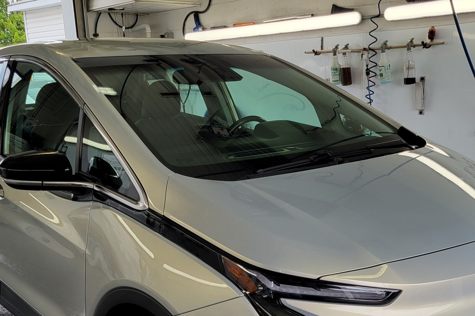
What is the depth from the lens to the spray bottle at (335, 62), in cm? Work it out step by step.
Edge pixels: (336, 45), (336, 85)
Real span across the view ≈ 34.1 cm
Span in pixels = 85 − 45 = 40 px
Focal length ≈ 600 px
Distance = focal length × real span ÷ span in pixels = 600 × 34.1 ÷ 40 = 511.5 cm
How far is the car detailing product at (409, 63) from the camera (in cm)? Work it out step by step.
Edge pixels: (409, 46), (409, 85)
Real span across the view ≈ 28.4 cm
Span in pixels = 85 − 46 = 39 px
Distance = focal length × real span ÷ span in pixels = 600 × 28.4 ÷ 39 = 436.9 cm
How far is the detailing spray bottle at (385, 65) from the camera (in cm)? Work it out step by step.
Edge pixels: (384, 40), (387, 83)
Real span across the view ≈ 34.0 cm
Span in pixels = √((387 − 384)² + (83 − 40)²) = 43 px
Distance = focal length × real span ÷ span in pixels = 600 × 34.0 ÷ 43 = 474.4 cm
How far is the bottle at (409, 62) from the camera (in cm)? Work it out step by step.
Edge pixels: (409, 40), (409, 85)
Real span across the view ≈ 33.0 cm
Span in pixels = 85 − 40 = 45 px
Distance = focal length × real span ÷ span in pixels = 600 × 33.0 ÷ 45 = 440.0 cm
